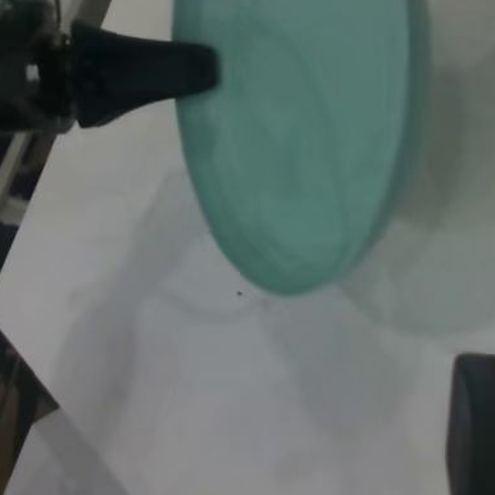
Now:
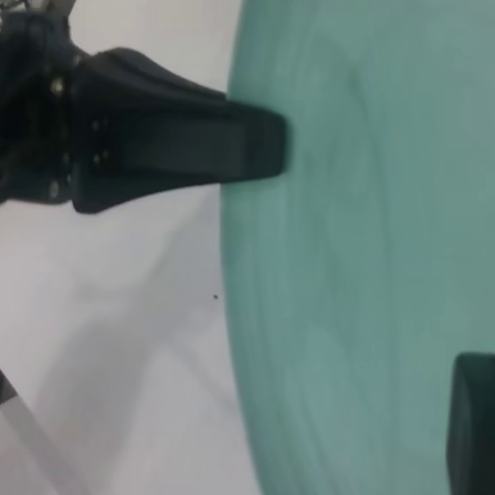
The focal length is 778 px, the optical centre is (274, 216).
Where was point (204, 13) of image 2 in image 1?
hidden
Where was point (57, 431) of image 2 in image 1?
[89, 428]
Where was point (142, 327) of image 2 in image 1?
[169, 324]
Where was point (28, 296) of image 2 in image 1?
[60, 302]
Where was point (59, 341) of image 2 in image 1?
[90, 343]
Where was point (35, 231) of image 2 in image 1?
[66, 240]
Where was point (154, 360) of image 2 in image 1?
[181, 355]
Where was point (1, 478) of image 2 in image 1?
out of view
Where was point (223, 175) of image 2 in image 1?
moved
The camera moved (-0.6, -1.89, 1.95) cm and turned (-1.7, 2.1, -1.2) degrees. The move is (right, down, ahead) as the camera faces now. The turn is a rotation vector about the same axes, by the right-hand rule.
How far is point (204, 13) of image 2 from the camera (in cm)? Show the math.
In image 1: hidden, so can't triangulate
Depth by eye: about 64.6 cm
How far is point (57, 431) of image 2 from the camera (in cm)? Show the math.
In image 1: (89, 428)
Lens distortion: small
Without the rotation = (89, 428) rotated by (1.7, -2.1, 1.2) degrees = (56, 401)
Disparity in y = 401 - 431 = -30 px
Pixels from centre = 401 - 216 = 185 px
Depth = (focal length * move down - pixels from centre * move ahead) / disparity = (778 * (-1.89) - 185 * 1.95) / (-30) = (-1470.42 - 360.75) / (-30) = -1831.17 / (-30) = 61.0 cm
